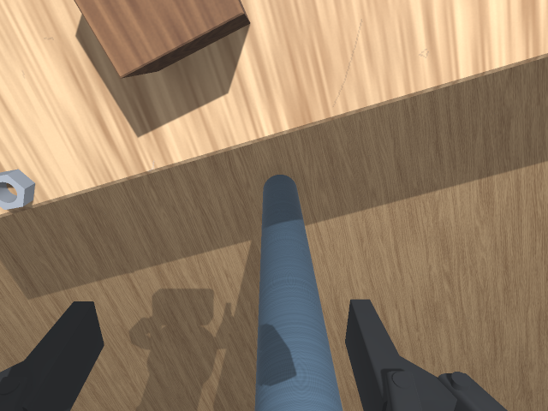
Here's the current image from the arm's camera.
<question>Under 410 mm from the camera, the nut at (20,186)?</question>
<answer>yep</answer>
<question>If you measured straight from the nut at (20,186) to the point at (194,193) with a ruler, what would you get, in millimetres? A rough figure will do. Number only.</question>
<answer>807</answer>
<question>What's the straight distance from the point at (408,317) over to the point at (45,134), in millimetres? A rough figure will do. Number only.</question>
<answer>1170</answer>
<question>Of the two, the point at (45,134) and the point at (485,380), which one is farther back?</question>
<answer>point at (485,380)</answer>
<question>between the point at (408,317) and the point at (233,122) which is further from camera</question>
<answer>point at (408,317)</answer>
